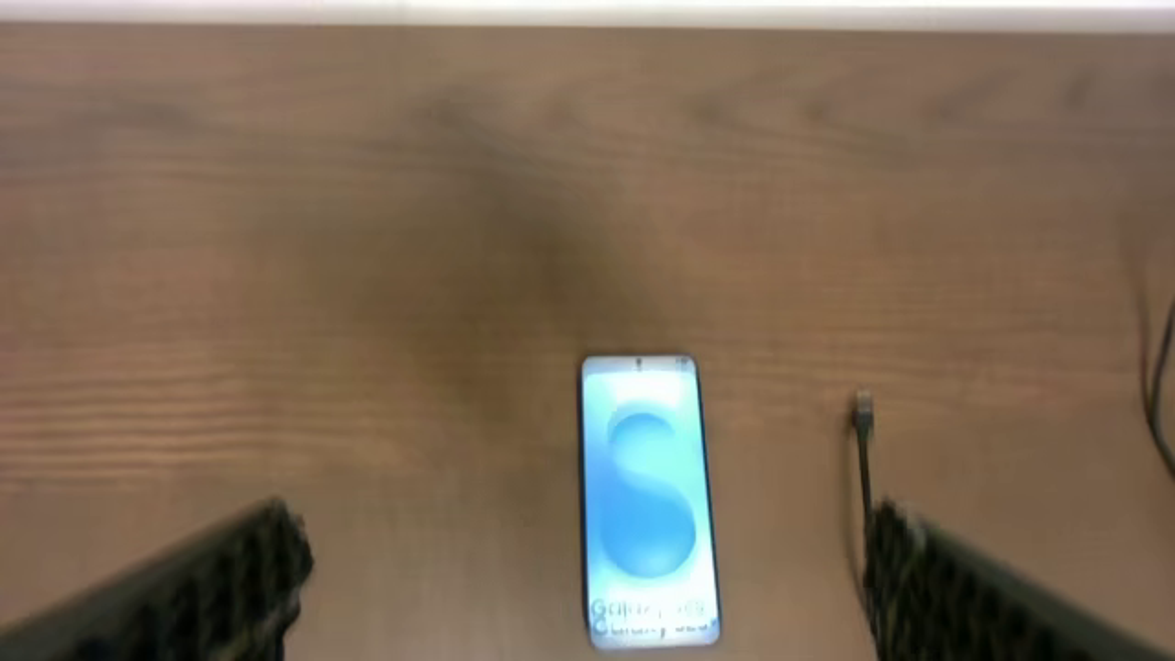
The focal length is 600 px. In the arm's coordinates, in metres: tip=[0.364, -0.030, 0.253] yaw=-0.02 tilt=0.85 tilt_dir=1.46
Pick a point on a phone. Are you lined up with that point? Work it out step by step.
Phone: pixel (650, 566)
Where the gripper would land if it went straight down: (541, 567)
Error right in the picture: about 0.061 m
Error up in the picture: about 0.001 m
Picture right, in the arm's axes = (cos(yaw), sin(yaw)) = (cos(-0.02), sin(-0.02)) = (1.000, -0.020)
Picture up, in the arm's axes = (-sin(yaw), cos(yaw)) = (0.020, 1.000)
Move = error right * picture right + error up * picture up = 0.061 * (1.000, -0.020) + 0.001 * (0.020, 1.000) = (0.061, 0.000) m
Target = tip + move = (0.364, -0.030) + (0.061, 0.000) = (0.425, -0.030) m
Distance to move = sqrt(0.061^2 + 0.000^2) = 0.061 m
Lined up (within 0.02 m)? 0.061 >= 0.02, so no
